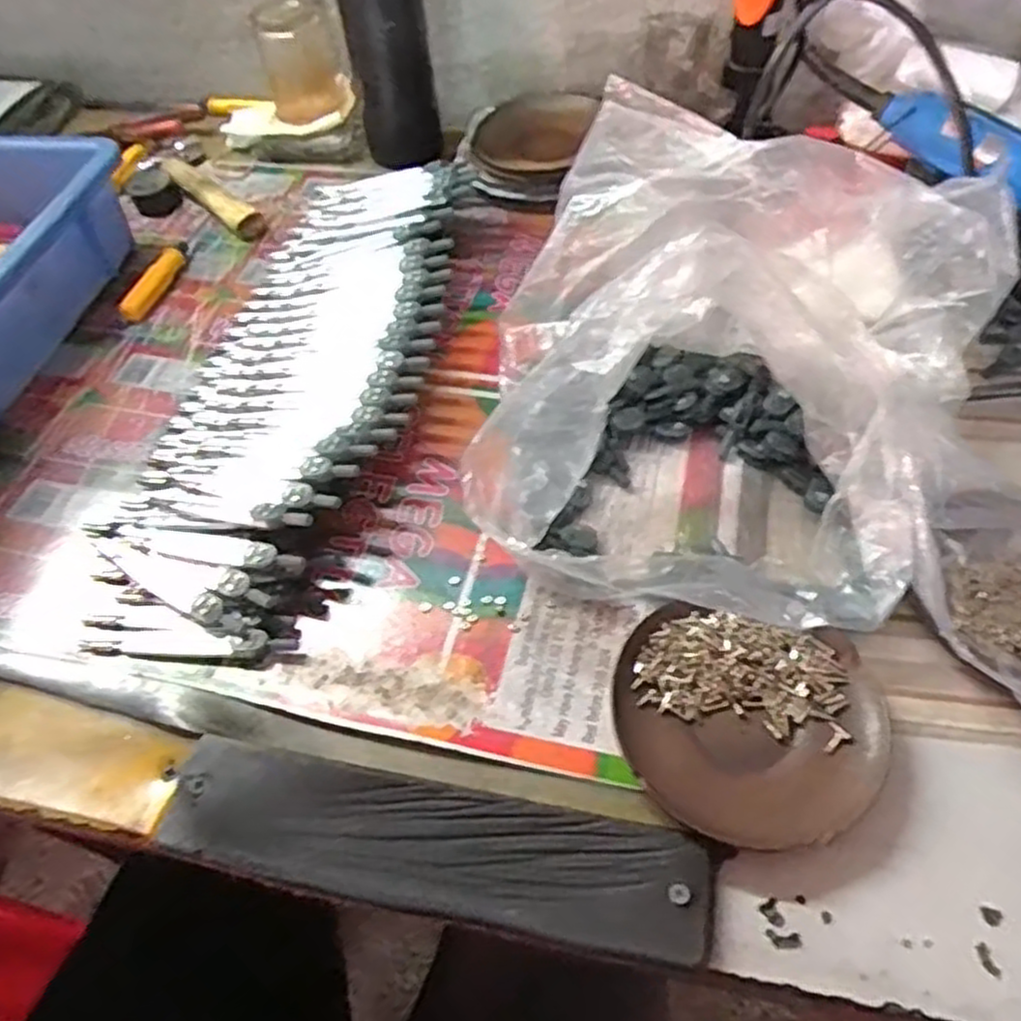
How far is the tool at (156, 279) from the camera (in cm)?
56.2
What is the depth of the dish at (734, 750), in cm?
33.8
